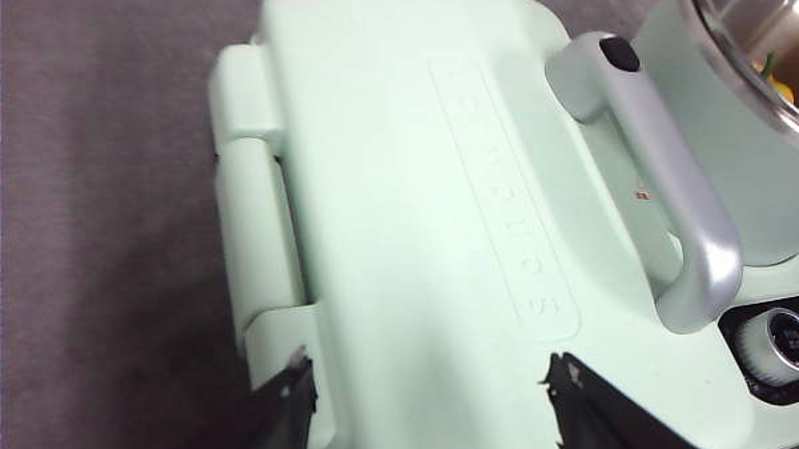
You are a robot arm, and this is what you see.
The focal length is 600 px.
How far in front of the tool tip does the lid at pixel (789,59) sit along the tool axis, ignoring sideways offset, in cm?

24.2 cm

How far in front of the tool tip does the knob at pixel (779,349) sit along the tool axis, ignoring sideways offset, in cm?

14.1 cm

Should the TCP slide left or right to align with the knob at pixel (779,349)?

right

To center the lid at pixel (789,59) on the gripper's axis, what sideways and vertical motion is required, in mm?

193 mm right, 42 mm up

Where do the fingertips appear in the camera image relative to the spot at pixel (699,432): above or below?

above

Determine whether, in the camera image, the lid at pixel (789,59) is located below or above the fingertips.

above

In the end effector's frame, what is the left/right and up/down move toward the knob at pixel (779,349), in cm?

15.9 cm right, 8.1 cm down

